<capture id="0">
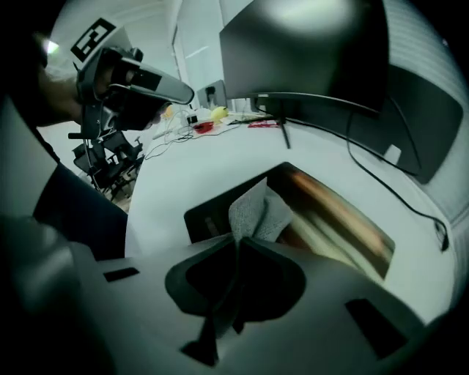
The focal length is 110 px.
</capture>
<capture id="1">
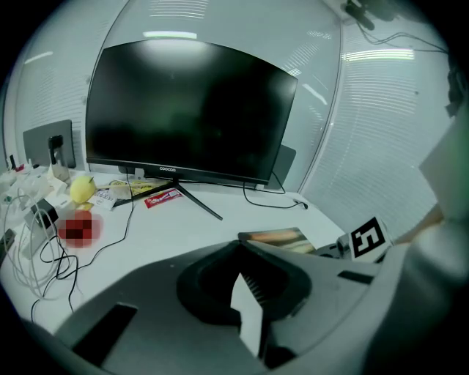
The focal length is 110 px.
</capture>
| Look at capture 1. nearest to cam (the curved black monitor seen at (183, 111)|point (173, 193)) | curved black monitor seen at (183, 111) |
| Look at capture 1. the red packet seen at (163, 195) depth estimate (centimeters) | 31.8 |
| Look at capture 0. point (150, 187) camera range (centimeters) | 22.5 |
